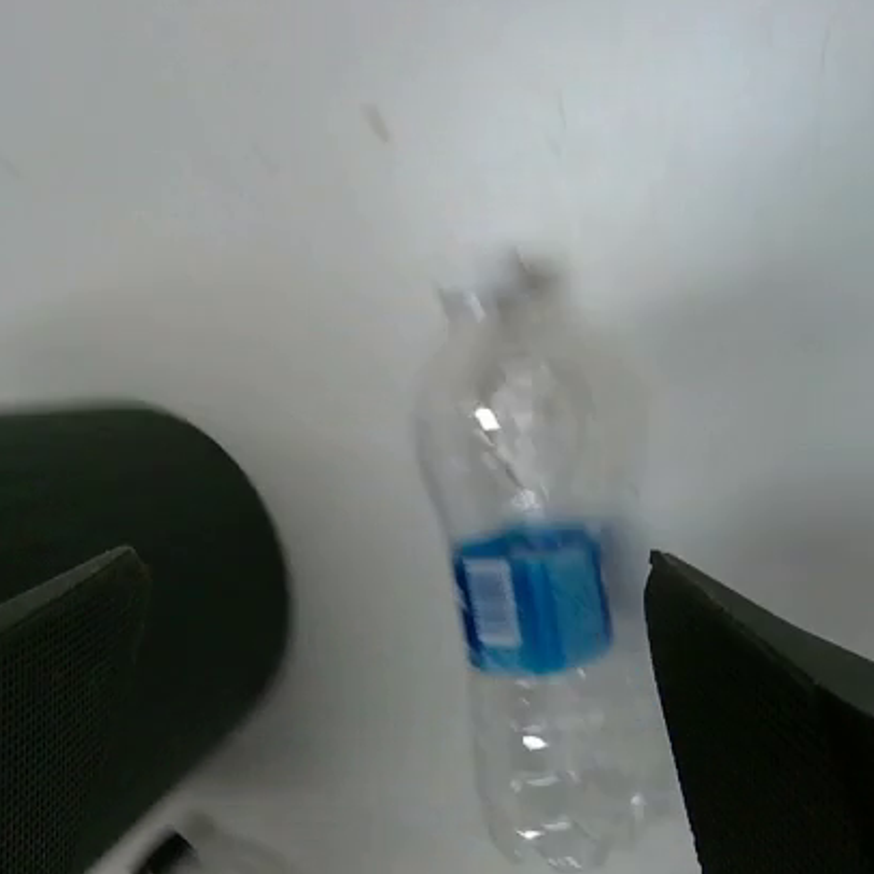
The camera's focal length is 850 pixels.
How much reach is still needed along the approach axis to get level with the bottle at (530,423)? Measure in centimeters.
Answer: Around 15.5 centimeters to go.
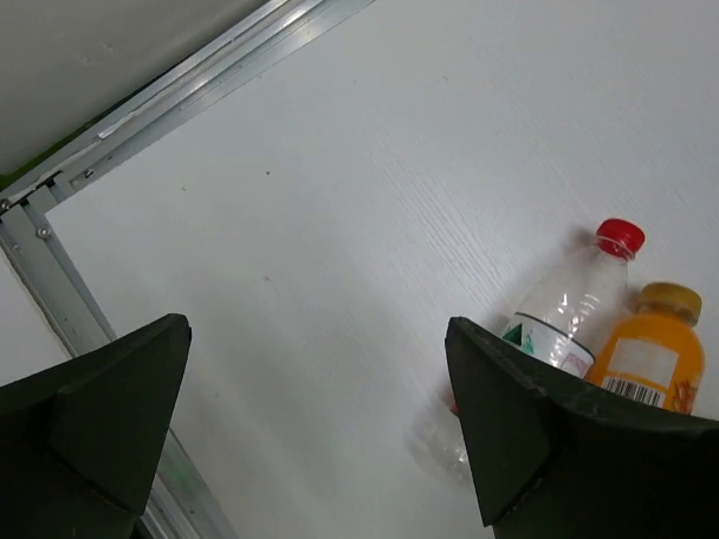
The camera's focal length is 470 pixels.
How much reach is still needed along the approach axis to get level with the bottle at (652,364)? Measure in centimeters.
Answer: Around 6.9 centimeters to go.
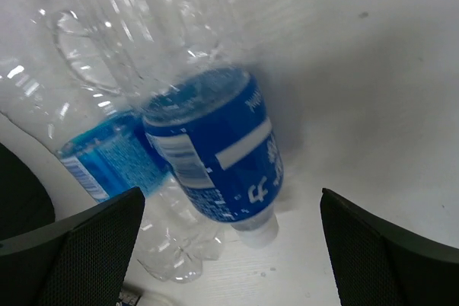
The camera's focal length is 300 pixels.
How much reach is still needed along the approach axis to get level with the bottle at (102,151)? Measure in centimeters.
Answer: Around 2.7 centimeters to go.
